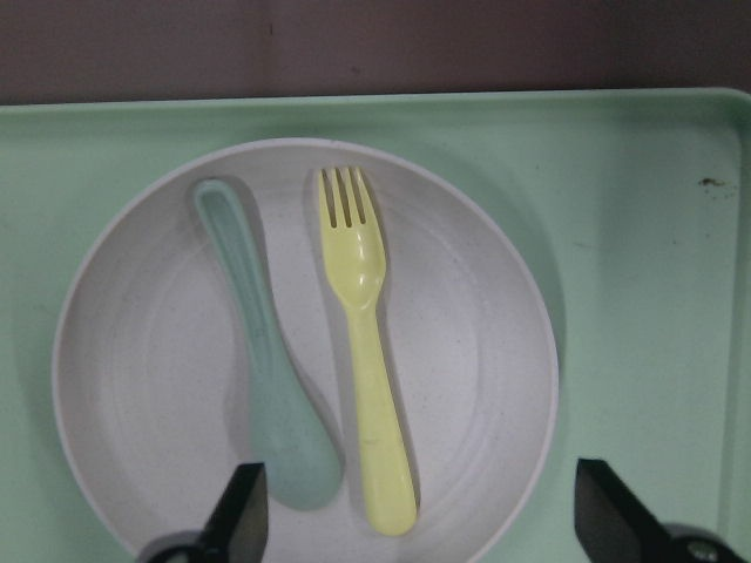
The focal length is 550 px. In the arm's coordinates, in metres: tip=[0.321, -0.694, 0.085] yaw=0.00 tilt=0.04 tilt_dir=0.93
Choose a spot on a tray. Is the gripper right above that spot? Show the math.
Tray: at (614, 188)
Where the gripper would land: (402, 401)
Gap right in the image: about 0.092 m
Gap up in the image: about 0.090 m
Image right, in the arm's axes = (cos(yaw), sin(yaw)) = (cos(0.00), sin(0.00)) = (1.000, 0.000)
Image up, in the arm's axes = (-sin(yaw), cos(yaw)) = (0.000, 1.000)
Move = gap right * image right + gap up * image up = 0.092 * (1.000, 0.000) + 0.090 * (0.000, 1.000) = (0.092, 0.090) m
Target = tip + move = (0.321, -0.694) + (0.092, 0.090) = (0.413, -0.604) m
Distance to move = sqrt(0.092^2 + 0.090^2) = 0.129 m
Lined up (within 0.02 m)? 0.129 >= 0.02, so no
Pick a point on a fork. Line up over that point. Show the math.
Fork: at (350, 233)
Where the gripper would land: (402, 401)
Gap right in the image: about -0.020 m
Gap up in the image: about 0.073 m
Image right, in the arm's axes = (cos(yaw), sin(yaw)) = (cos(0.00), sin(0.00)) = (1.000, 0.000)
Image up, in the arm's axes = (-sin(yaw), cos(yaw)) = (0.000, 1.000)
Move = gap right * image right + gap up * image up = -0.020 * (1.000, 0.000) + 0.073 * (0.000, 1.000) = (-0.020, 0.073) m
Target = tip + move = (0.321, -0.694) + (-0.020, 0.073) = (0.301, -0.621) m
Distance to move = sqrt((-0.020)^2 + 0.073^2) = 0.076 m
Lined up before moving (within 0.02 m)? 0.076 >= 0.02, so no
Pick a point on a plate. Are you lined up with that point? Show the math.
Plate: at (149, 363)
Where the gripper would land: (402, 401)
Gap right in the image: about -0.108 m
Gap up in the image: about 0.021 m
Image right, in the arm's axes = (cos(yaw), sin(yaw)) = (cos(0.00), sin(0.00)) = (1.000, 0.000)
Image up, in the arm's axes = (-sin(yaw), cos(yaw)) = (0.000, 1.000)
Move = gap right * image right + gap up * image up = -0.108 * (1.000, 0.000) + 0.021 * (0.000, 1.000) = (-0.108, 0.021) m
Target = tip + move = (0.321, -0.694) + (-0.108, 0.021) = (0.213, -0.673) m
Distance to move = sqrt((-0.108)^2 + 0.021^2) = 0.110 m
Lined up (within 0.02 m)? 0.110 >= 0.02, so no
